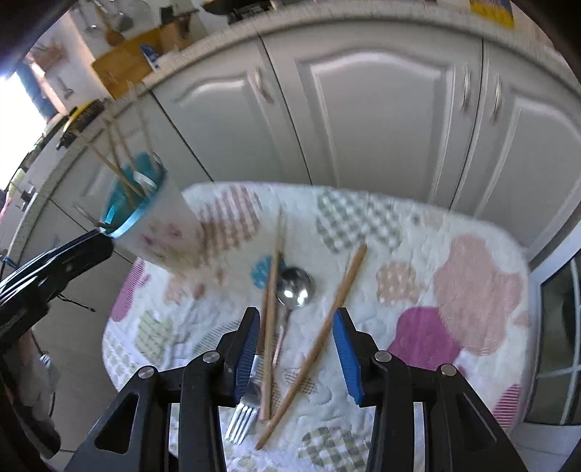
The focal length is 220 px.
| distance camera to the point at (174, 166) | 69.0 cm |
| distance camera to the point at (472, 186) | 42.4 cm |
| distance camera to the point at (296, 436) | 15.7 cm |
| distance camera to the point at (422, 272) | 20.0 cm |
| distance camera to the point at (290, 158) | 62.4 cm |
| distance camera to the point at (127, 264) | 60.2 cm |
